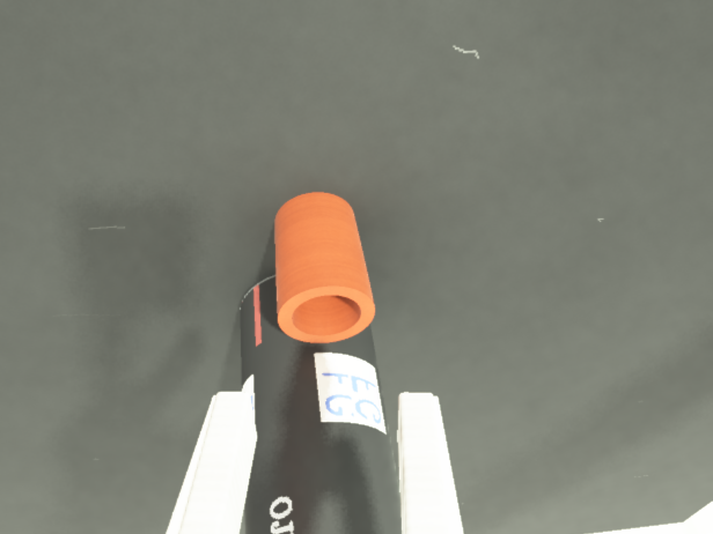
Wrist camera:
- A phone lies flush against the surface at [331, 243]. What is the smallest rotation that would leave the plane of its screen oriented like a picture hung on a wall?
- ~2°
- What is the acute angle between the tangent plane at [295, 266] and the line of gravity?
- ~1°
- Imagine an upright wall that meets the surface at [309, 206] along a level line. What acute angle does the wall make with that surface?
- ~2°
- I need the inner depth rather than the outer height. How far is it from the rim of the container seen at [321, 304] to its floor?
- ~3.7 cm
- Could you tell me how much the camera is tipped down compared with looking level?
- ~39°
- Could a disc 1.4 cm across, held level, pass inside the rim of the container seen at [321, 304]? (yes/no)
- yes
